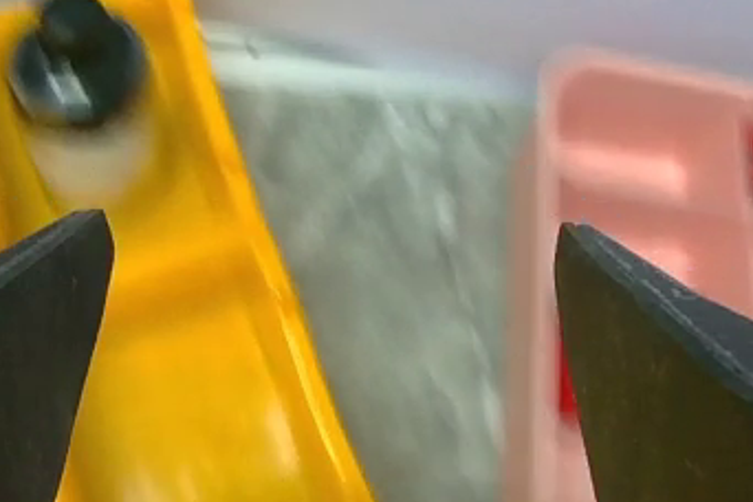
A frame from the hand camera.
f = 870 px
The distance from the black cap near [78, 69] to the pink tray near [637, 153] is 0.32 m.
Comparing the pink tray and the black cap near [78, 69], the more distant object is the pink tray.
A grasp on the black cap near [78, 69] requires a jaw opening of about 0.05 m.
